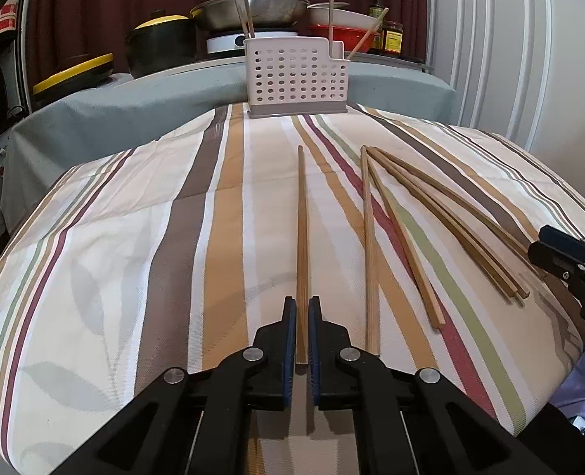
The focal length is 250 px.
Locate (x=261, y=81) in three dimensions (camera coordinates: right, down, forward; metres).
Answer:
(-0.054, -0.260, 0.366)

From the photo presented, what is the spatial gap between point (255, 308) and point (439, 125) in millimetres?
526

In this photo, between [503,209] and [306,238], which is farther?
[503,209]

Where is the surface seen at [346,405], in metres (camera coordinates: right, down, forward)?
(0.016, 0.051, 0.064)

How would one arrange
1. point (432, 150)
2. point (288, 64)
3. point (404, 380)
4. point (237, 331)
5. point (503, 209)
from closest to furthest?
point (404, 380) → point (237, 331) → point (503, 209) → point (432, 150) → point (288, 64)

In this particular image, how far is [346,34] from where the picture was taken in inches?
20.27

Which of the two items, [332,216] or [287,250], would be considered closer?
[287,250]

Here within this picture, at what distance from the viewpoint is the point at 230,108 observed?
0.475m

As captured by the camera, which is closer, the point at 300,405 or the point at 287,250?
the point at 300,405

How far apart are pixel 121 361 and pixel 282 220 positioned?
14.4 centimetres

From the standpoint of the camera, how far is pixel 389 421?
48mm

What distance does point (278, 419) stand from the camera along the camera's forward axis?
8.9cm

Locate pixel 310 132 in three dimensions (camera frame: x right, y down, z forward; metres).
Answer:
(0.024, -0.150, 0.343)

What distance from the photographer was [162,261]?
0.156 m

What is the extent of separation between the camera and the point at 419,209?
0.196 metres

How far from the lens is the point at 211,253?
0.162m

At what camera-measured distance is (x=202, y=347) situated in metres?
0.114

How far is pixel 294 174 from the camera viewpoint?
24.3cm

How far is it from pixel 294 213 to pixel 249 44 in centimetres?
32.7

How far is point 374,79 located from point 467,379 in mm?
625

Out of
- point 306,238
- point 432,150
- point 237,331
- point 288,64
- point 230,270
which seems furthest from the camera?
point 288,64

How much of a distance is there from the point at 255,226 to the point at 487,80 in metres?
0.969

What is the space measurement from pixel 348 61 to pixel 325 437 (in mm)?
499
